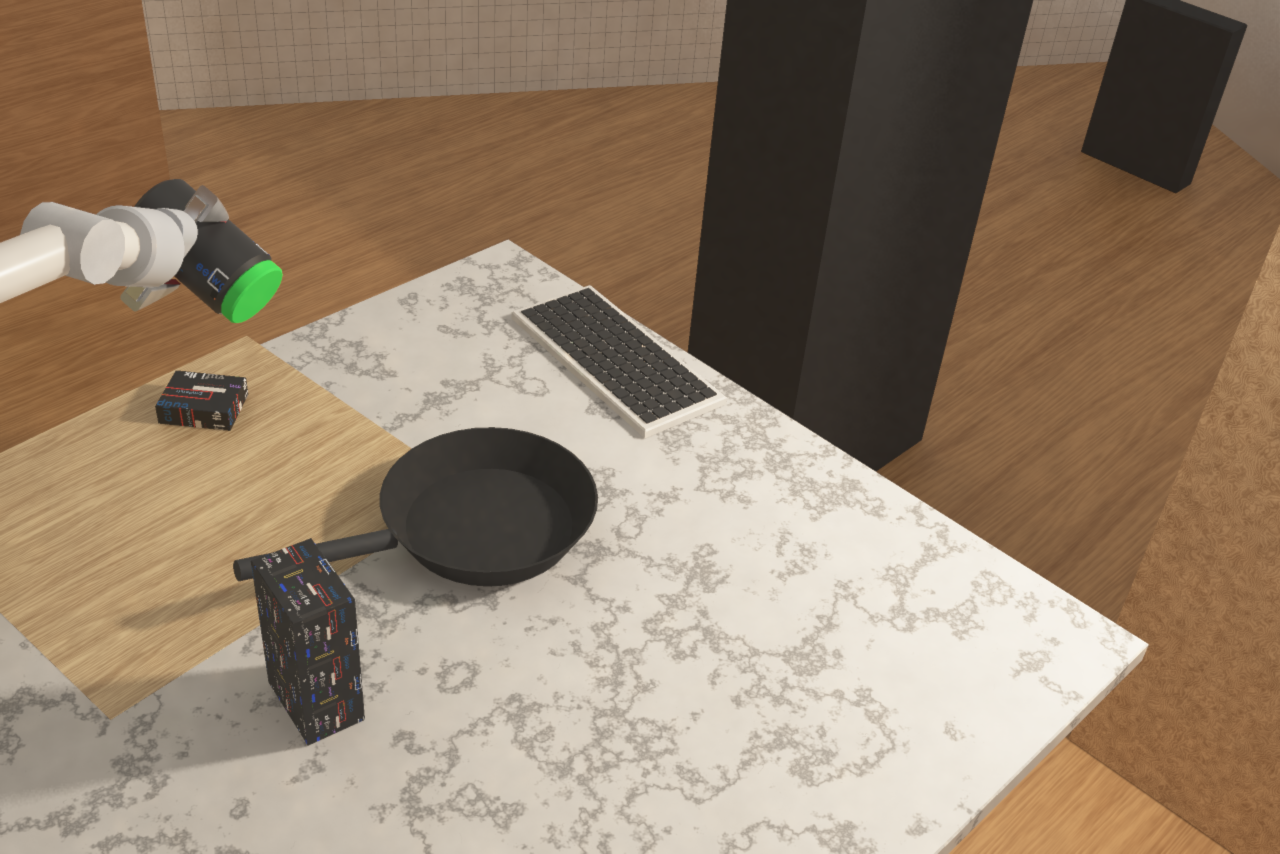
<question>Can you tell me whether the box at [309, 640] or the pan at [478, 507] is closer to the camera?</question>
<answer>the box</answer>
<question>Can you tell me whether the surface at [94, 247] or the keyboard at [619, 360] is closer to the camera?</question>
<answer>the surface at [94, 247]</answer>
<question>Can you tell me whether the surface at [425, 802] or the surface at [490, 359] is closer to the camera?</question>
<answer>the surface at [425, 802]</answer>
<question>Can you tell me whether the surface at [214, 276] or the surface at [456, 445] is closer to the camera?</question>
<answer>the surface at [214, 276]</answer>
<question>Can you tell me whether the surface at [708, 407] or the surface at [680, 334] is closer to the camera?</question>
<answer>the surface at [708, 407]</answer>
<question>Straight-line distance, the keyboard at [619, 360] to the pan at [478, 507]?</question>
<answer>0.32 m</answer>
<question>How far would I have to move to get from the box at [309, 640] to the surface at [214, 276] in a straight line?</question>
<answer>0.39 m</answer>
